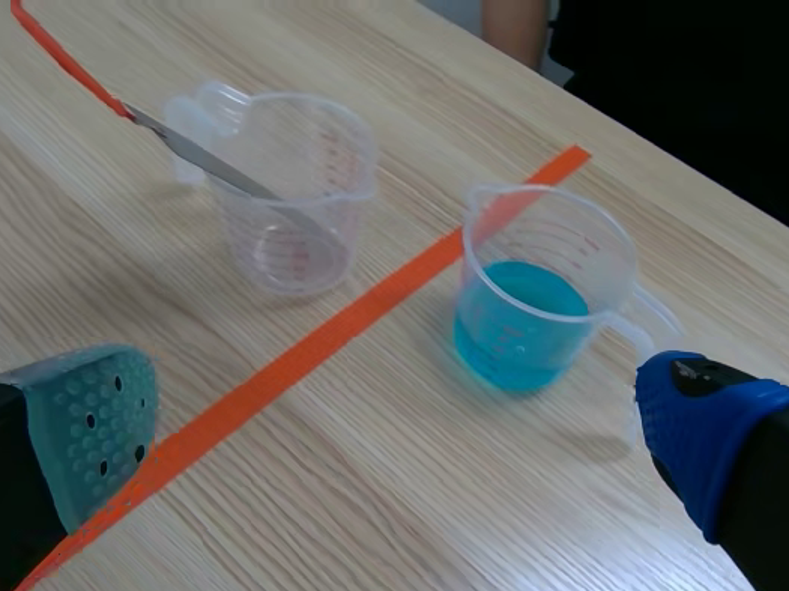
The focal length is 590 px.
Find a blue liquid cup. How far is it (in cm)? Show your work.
Location: (549, 278)
Edges: (568, 193), (568, 369)
Apparent size = 369 − 193 = 176 px
Physical size ≈ 9.8 cm
Depth = focal length × physical size / apparent size = 590 × 9.8 / 176 = 32.9 cm
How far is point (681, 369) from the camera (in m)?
0.10
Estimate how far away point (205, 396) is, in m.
0.31
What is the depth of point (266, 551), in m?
0.28
